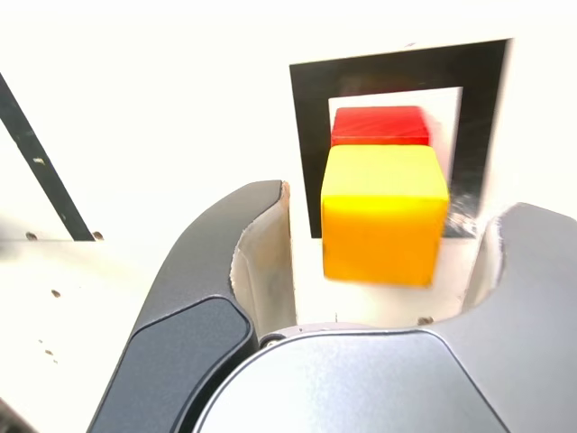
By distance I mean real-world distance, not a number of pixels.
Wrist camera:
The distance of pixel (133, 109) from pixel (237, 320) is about 0.17 meters.
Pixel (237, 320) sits 0.07 meters from the camera.
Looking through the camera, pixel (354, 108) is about 0.18 meters away.
